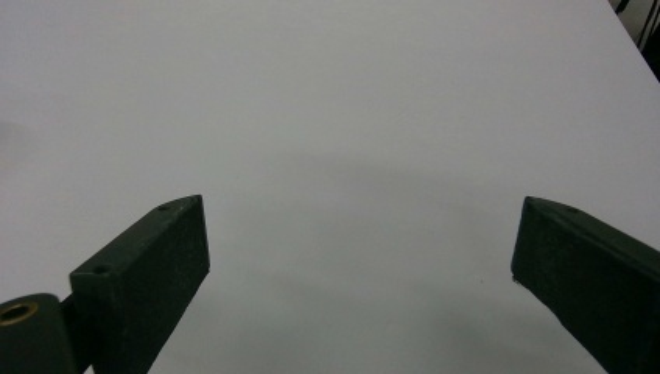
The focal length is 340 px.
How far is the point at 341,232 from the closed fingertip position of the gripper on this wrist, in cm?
2.3

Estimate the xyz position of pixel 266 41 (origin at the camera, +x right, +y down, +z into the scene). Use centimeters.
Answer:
(-4.3, -10.0, 23.3)

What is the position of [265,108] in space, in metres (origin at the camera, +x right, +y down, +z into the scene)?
(-0.035, -0.043, 0.185)

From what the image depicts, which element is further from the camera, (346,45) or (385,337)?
(346,45)

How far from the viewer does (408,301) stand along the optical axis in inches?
4.50

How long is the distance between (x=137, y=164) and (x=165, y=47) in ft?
0.373

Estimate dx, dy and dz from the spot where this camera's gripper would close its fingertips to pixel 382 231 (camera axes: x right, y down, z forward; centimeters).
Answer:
(1.2, 1.1, 2.0)

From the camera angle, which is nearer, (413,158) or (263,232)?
(263,232)

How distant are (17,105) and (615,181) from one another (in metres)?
0.307

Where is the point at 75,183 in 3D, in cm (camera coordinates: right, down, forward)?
(-11.4, -0.2, 15.0)

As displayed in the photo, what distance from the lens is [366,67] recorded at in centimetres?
21.0

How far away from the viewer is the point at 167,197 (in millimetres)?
145

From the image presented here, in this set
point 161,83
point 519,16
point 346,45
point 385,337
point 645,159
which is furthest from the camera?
point 519,16

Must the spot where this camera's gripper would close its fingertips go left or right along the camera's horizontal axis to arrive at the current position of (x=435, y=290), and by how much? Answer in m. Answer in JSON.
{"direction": "right", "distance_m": 0.028}

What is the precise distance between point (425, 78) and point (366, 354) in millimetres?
159

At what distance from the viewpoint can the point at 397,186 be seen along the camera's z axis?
5.81 inches

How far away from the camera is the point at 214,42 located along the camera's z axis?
23.3 centimetres

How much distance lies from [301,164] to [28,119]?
153mm

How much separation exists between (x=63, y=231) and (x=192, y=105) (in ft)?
0.287

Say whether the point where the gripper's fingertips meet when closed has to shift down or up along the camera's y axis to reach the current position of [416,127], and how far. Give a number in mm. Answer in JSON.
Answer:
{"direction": "up", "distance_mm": 37}

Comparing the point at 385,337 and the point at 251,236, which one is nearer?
the point at 385,337

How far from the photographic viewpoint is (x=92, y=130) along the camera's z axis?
0.572ft

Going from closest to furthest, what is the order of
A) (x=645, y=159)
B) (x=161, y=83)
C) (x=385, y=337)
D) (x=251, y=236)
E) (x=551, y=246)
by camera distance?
(x=551, y=246)
(x=385, y=337)
(x=251, y=236)
(x=645, y=159)
(x=161, y=83)

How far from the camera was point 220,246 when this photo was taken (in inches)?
5.07

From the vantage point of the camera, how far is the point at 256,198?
14.4 centimetres

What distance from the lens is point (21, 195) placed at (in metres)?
0.146
